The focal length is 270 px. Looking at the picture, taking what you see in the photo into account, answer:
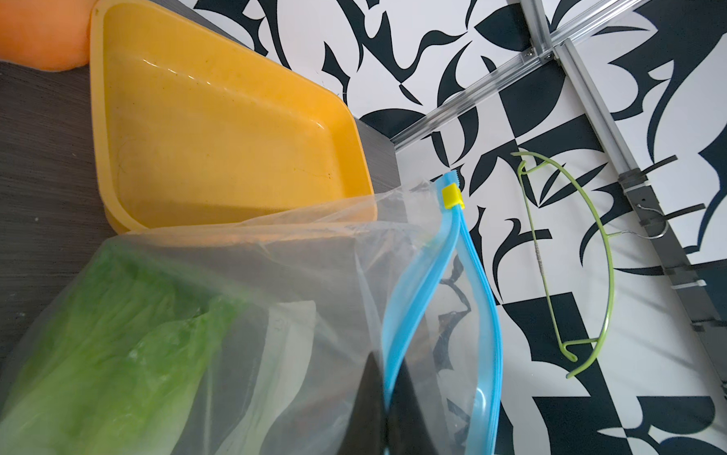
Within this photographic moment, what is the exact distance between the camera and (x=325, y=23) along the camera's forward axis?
18.35 inches

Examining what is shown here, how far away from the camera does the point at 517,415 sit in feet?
1.766

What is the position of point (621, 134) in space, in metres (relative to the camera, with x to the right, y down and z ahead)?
(0.458, -0.154, 0.449)

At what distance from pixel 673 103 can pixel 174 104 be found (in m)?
0.763

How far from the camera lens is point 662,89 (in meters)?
0.433

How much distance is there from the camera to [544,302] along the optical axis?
52.8 cm

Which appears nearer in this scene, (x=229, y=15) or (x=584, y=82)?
(x=229, y=15)

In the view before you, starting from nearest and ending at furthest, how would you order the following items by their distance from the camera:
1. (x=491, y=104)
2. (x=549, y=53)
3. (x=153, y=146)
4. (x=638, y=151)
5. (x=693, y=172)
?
1. (x=153, y=146)
2. (x=693, y=172)
3. (x=638, y=151)
4. (x=549, y=53)
5. (x=491, y=104)

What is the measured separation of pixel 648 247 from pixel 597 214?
85 mm

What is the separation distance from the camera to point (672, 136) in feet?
1.376

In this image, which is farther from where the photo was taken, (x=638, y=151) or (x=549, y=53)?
(x=549, y=53)

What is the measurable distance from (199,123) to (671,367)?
0.757 m

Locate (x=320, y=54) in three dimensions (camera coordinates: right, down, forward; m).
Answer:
(-0.080, -0.312, 0.516)

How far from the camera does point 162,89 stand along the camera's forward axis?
1.099ft

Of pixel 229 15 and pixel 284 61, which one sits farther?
pixel 284 61

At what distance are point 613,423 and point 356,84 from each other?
75.5cm

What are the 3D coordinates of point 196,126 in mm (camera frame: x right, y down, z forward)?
(-208, -120, 353)

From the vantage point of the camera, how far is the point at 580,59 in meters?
0.507

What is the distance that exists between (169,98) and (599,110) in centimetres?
69.3

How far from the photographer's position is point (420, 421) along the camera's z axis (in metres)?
0.067

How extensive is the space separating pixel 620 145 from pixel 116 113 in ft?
2.377

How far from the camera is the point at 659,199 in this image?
1.376ft

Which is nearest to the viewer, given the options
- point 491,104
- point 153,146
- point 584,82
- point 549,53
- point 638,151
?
point 153,146
